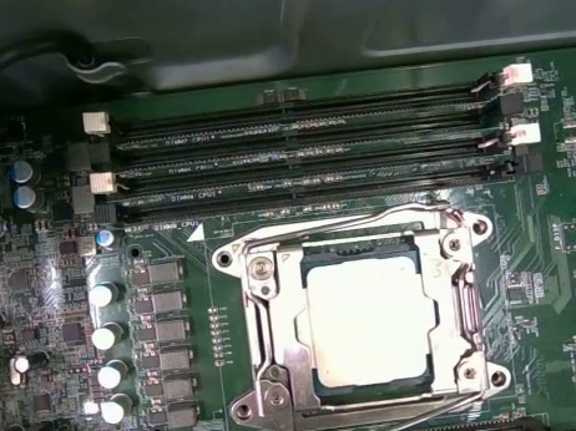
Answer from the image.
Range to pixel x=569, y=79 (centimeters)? Approximately 19.3cm.
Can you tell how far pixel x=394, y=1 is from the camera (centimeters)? Approximately 14.7cm.
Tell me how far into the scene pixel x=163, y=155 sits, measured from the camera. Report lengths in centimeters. Approximately 17.7cm.
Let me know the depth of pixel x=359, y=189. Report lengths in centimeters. Approximately 18.2cm.
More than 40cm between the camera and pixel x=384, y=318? No.
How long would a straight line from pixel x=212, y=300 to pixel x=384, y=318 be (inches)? Approximately 2.4in.
